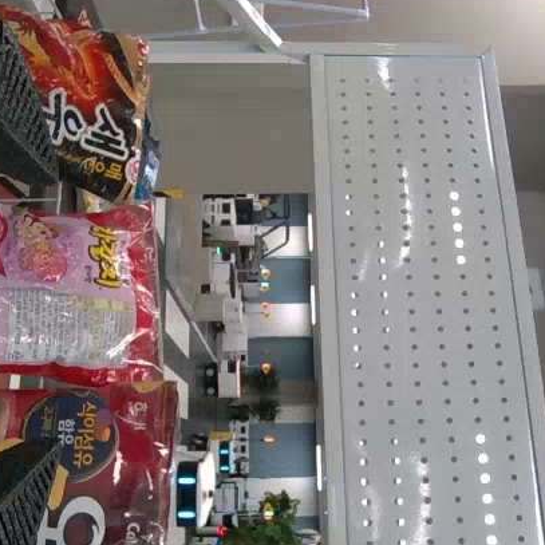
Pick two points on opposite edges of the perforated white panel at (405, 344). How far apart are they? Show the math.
Real span ≈ 19.2 cm
Edge pixels: (319, 349), (535, 338)
Span in pixels = sqrt((535 - 319)^2 + (349 - 338)^2) = 216 px
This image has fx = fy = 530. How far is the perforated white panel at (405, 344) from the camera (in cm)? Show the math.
Depth = focal length * real span / span in pixels = 530 * 19.2 / 216 = 47.1 cm
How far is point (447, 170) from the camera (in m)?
0.50
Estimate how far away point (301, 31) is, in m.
1.88
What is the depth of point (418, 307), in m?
0.47
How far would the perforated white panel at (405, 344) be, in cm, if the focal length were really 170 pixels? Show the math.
Depth = focal length * real span / span in pixels = 170 * 19.2 / 216 = 15.1 cm
